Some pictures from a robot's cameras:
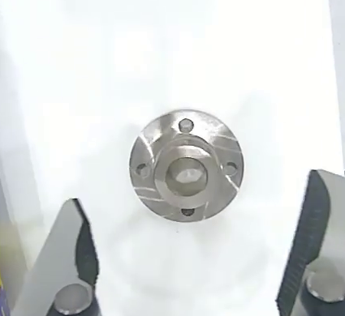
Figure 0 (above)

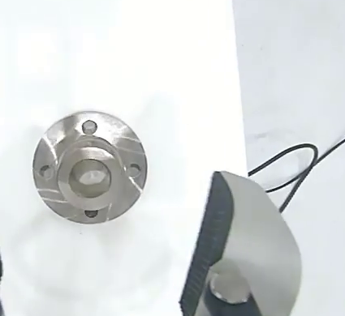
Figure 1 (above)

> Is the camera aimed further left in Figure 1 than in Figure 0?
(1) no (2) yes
1
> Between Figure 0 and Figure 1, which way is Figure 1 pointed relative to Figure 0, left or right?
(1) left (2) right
2
